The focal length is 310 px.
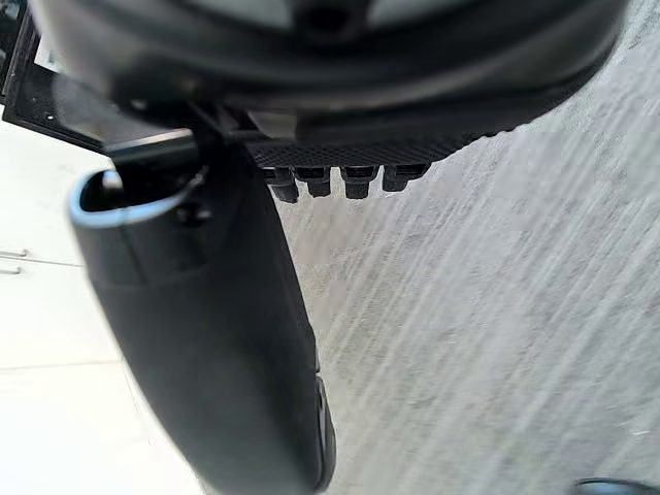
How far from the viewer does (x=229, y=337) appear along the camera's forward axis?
6.2 cm

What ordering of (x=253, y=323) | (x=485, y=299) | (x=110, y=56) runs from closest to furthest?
(x=110, y=56), (x=253, y=323), (x=485, y=299)

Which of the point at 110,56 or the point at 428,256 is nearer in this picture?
the point at 110,56

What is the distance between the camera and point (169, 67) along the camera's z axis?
47 mm

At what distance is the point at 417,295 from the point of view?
2.225 feet

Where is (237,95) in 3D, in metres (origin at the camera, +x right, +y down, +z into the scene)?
(-0.016, -0.027, 0.053)

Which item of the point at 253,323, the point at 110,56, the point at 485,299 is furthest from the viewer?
the point at 485,299

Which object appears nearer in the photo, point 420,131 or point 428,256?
point 420,131

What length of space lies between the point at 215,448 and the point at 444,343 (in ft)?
2.067

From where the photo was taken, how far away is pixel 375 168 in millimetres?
106

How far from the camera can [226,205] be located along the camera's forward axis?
0.191 ft

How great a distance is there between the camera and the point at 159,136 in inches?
2.05

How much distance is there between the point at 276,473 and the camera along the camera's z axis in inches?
2.70

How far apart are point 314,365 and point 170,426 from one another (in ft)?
0.114

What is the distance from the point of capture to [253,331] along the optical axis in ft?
0.216

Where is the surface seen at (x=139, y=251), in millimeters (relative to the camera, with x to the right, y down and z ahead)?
(-31, 0, 50)

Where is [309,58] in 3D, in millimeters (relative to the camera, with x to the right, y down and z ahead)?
(-4, -29, 47)

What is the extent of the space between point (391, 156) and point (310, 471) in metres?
0.081

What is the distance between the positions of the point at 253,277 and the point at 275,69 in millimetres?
38

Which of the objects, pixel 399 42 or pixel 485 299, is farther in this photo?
pixel 485 299

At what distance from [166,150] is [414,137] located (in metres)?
0.048

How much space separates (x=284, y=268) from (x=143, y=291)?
2.9cm

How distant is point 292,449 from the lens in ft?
0.225
